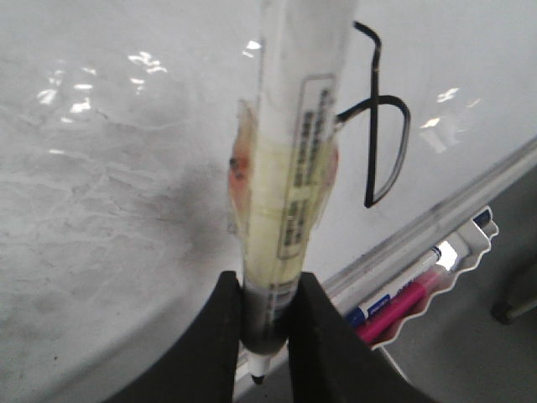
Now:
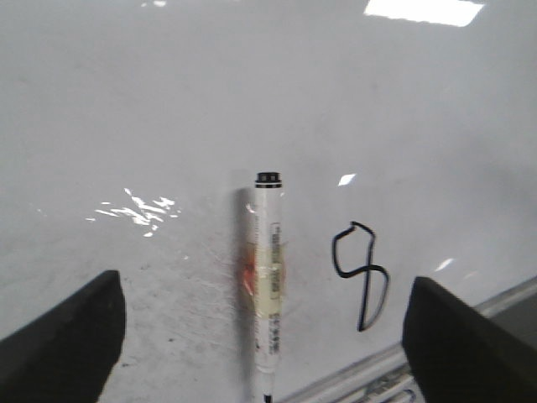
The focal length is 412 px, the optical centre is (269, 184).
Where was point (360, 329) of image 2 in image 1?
[368, 203]
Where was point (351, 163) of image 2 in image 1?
out of view
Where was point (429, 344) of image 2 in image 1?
on the gripper
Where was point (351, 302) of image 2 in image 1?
[349, 165]
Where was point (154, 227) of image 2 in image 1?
out of view
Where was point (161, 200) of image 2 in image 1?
out of view
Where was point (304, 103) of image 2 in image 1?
out of view
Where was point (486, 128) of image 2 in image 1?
out of view
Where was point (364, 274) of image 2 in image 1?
[368, 112]
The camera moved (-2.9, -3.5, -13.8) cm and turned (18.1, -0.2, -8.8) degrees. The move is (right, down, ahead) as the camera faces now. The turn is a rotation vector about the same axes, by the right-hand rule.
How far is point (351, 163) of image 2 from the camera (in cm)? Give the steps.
Match in image 1: out of view, so can't triangulate
Estimated depth ~ 30.9 cm
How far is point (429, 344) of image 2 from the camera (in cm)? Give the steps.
Match in image 1: it moves with the camera, so can't triangulate
Estimated depth ~ 10.1 cm
